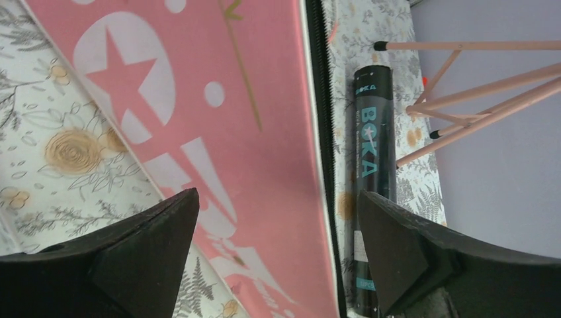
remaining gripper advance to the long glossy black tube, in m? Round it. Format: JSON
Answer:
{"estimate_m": 0.33}
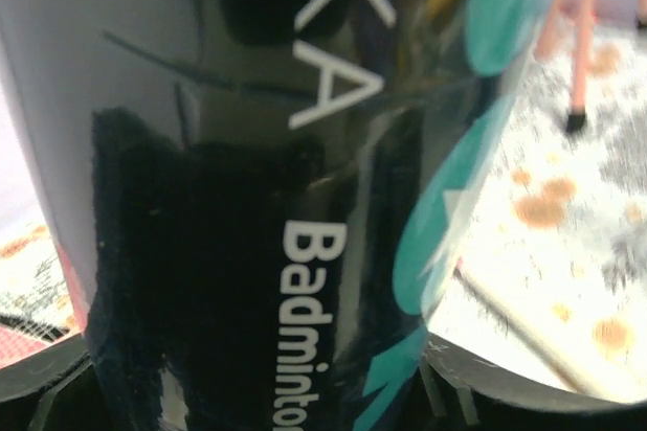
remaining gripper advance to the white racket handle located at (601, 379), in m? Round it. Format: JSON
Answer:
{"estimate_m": 0.05}
